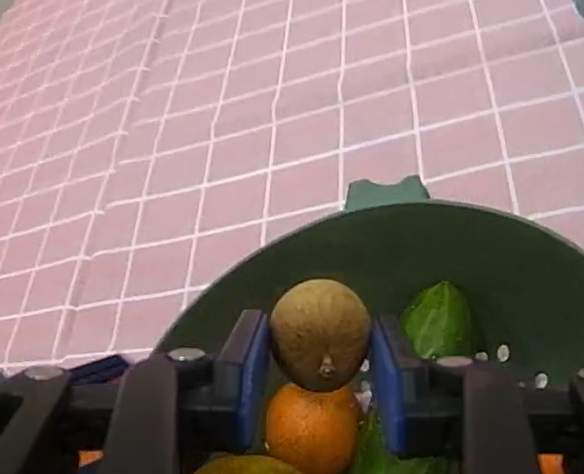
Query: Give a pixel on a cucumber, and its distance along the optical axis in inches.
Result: (442,330), 9 inches
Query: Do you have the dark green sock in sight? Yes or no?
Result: No
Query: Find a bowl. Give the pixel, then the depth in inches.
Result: (551,260), 8 inches
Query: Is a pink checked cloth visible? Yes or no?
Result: Yes
